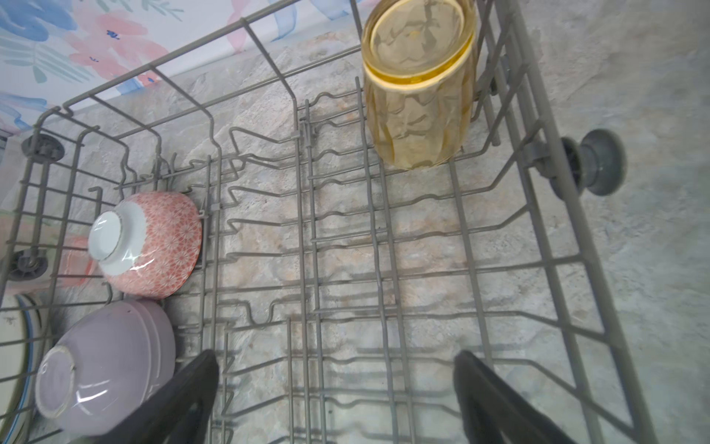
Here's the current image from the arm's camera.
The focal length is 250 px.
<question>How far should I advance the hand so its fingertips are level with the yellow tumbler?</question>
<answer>9.6 cm</answer>
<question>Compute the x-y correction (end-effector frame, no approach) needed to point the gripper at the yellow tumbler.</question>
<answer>5.0 cm to the right / 8.4 cm up</answer>
